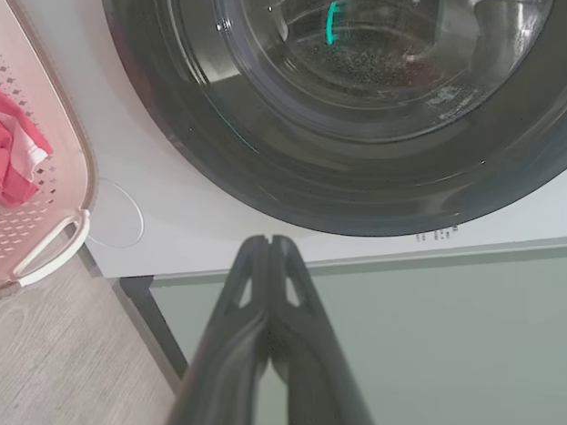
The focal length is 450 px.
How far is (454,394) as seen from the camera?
69.4 centimetres

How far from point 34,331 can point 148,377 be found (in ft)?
0.930

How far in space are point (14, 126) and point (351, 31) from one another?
377mm

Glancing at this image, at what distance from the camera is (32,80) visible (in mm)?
479

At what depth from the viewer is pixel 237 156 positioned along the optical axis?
482 millimetres

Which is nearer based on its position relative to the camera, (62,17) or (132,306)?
(62,17)

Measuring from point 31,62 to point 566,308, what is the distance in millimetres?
699

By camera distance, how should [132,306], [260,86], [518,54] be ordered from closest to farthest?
[518,54] → [260,86] → [132,306]

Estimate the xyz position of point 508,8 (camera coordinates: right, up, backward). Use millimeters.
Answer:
(205, 187, -407)

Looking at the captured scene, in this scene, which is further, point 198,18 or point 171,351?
point 171,351

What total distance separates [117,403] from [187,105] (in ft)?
1.766

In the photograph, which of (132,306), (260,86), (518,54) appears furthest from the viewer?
(132,306)

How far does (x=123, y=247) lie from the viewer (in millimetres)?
649

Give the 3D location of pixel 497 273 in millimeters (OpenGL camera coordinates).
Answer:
(270, -77, -559)

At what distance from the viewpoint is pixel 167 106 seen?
464mm

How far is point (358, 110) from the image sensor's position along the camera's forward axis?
19.06 inches

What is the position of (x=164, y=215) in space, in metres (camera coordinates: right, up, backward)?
(-0.159, -0.003, -0.598)

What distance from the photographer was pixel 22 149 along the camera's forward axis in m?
0.481

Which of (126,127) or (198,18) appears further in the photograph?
(126,127)

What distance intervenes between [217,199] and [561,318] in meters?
0.476

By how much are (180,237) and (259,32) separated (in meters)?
0.287

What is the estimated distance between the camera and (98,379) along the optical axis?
2.288 ft

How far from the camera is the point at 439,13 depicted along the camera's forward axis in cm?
43.3
